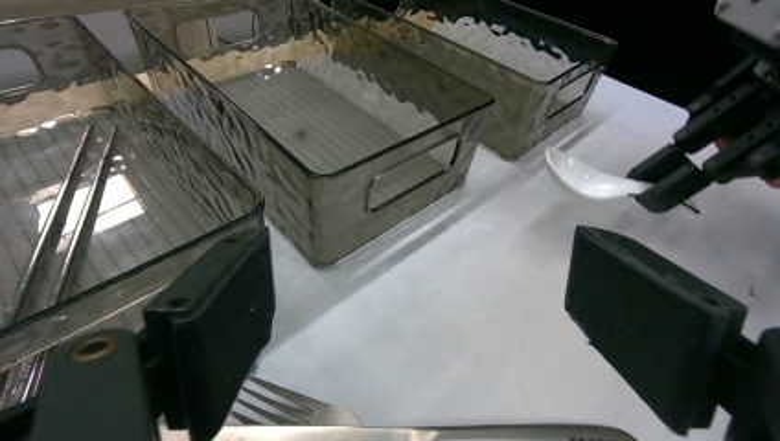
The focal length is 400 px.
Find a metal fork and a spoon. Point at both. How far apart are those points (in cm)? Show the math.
Metal fork: pixel (269, 403), depth: about 19.2 cm
Spoon: pixel (595, 184), depth: about 27.9 cm
Difference in the image plane: about 23.2 cm
Depth difference = 27.9 - 19.2 = 8.7 cm
Total distance = sqrt(difference in the image plane^2 + depth difference^2) = sqrt(23.2^2 + 8.7^2) = 24.8 cm
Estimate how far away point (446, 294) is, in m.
0.250
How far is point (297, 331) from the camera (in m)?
0.221
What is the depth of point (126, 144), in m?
0.311
